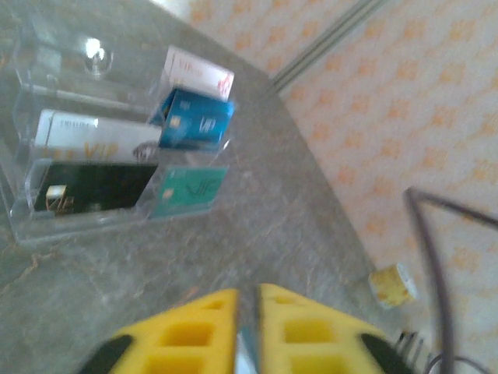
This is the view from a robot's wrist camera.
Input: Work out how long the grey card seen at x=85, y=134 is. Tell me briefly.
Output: 9.1 centimeters end to end.
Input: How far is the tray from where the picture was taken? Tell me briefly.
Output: 20.2 centimeters.
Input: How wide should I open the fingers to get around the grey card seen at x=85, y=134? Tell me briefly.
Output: 3.0 centimeters
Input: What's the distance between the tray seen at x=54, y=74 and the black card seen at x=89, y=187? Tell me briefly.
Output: Approximately 7.9 centimeters.
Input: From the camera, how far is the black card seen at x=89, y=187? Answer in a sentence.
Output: Its depth is about 22.0 centimeters.
